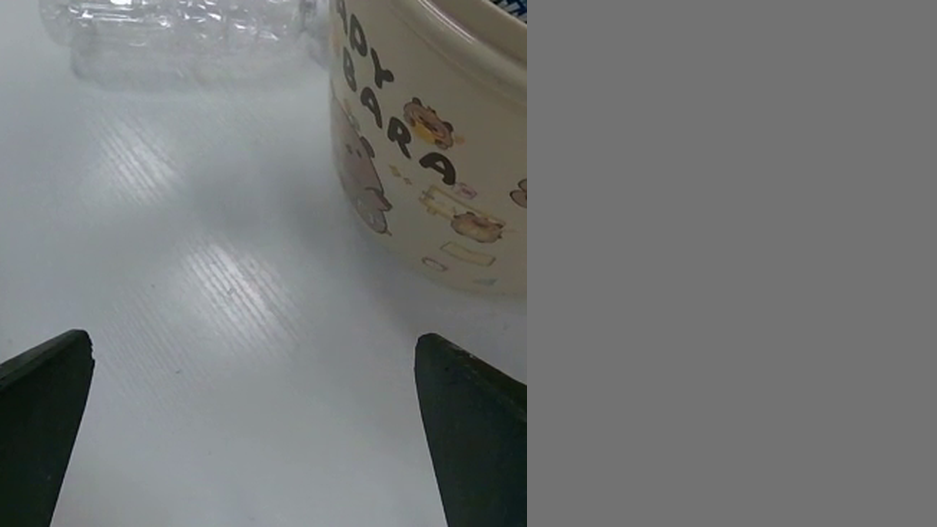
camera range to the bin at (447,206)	24.0 cm
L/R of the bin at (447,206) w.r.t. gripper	right
